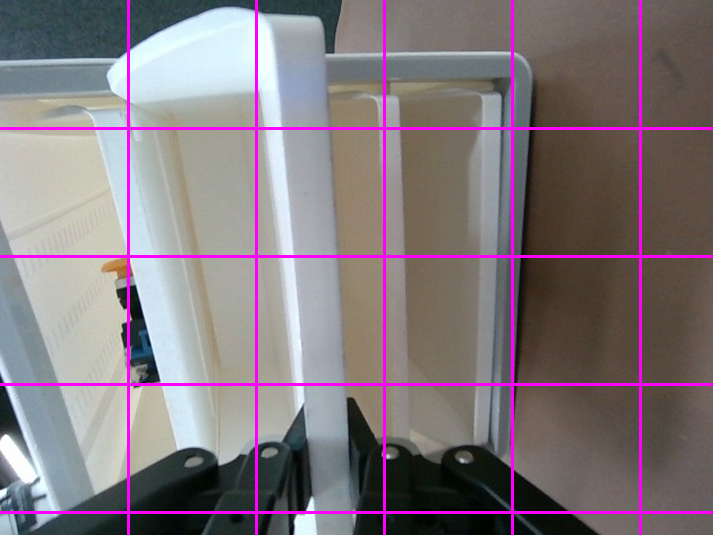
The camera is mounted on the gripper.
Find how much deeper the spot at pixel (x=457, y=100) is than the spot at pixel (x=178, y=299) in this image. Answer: 3.7 centimeters
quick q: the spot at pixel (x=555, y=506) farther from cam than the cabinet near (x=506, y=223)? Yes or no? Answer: no
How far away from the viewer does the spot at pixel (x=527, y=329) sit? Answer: 28.7 centimeters
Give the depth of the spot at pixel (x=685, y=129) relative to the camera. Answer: 17.2 centimeters
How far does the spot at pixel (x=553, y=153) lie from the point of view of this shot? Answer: 24.2 centimeters
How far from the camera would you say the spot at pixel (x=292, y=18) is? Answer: 10.1 centimeters
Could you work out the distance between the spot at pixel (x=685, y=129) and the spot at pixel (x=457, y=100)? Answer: 12.9 centimeters
